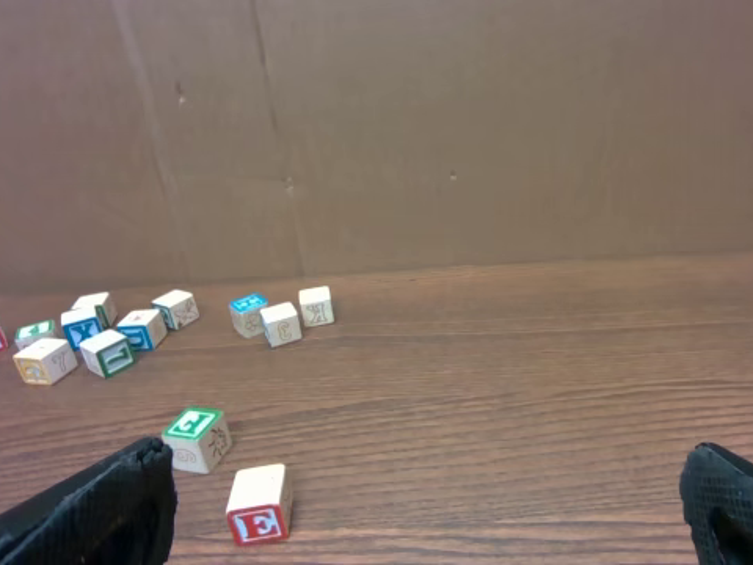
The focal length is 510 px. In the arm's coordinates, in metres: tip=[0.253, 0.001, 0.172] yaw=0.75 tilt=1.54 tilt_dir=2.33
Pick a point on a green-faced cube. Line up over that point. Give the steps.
Green-faced cube: pixel (198, 438)
Where the gripper would land: below the picture
Offset right in the picture ≈ -0.172 m
Offset up in the picture ≈ 0.184 m
Picture right, in the arm's axes = (cos(yaw), sin(yaw)) = (cos(0.75), sin(0.75)) = (0.732, 0.682)
Picture up, in the arm's axes = (-sin(yaw), cos(yaw)) = (-0.682, 0.732)
Move = offset right × picture right + offset up × picture up = -0.172 × (0.732, 0.682) + 0.184 × (-0.682, 0.732) = (-0.251, 0.017) m
Goal = tip + move = (0.253, 0.001) + (-0.251, 0.017) = (0.002, 0.018) m
Distance to move = √((-0.251)² + 0.017²) = 0.252 m
Lined up before moving (within 0.02 m)? 0.252 ≥ 0.02, so no
